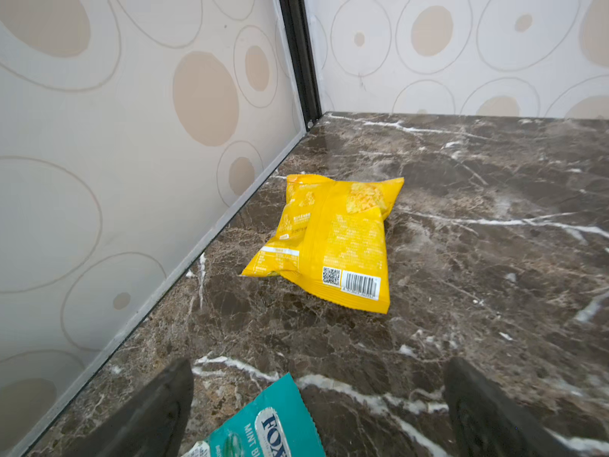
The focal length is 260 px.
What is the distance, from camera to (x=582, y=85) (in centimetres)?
32.3

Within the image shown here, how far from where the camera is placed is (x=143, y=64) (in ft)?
0.890

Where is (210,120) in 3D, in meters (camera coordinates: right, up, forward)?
(-0.125, 0.135, 0.351)

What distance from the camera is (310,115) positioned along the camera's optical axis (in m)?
0.523

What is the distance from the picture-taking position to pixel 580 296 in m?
0.177

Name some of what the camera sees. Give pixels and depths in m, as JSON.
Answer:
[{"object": "teal mint packet", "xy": [272, 423], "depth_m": 0.164}, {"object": "yellow snack bag", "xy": [332, 245], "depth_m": 0.215}]

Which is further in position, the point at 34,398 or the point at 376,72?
the point at 376,72

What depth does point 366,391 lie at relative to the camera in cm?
17.0

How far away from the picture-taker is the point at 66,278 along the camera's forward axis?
251 mm

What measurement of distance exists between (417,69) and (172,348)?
0.483 meters

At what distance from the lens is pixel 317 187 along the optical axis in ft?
0.840

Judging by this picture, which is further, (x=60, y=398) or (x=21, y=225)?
(x=60, y=398)

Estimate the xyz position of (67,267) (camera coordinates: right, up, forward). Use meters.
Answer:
(-0.218, -0.034, 0.250)

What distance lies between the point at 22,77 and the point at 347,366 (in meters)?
0.315

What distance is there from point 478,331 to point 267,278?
180 mm

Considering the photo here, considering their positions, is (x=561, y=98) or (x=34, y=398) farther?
(x=561, y=98)

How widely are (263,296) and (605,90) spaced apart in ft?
1.629

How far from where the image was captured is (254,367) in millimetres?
199
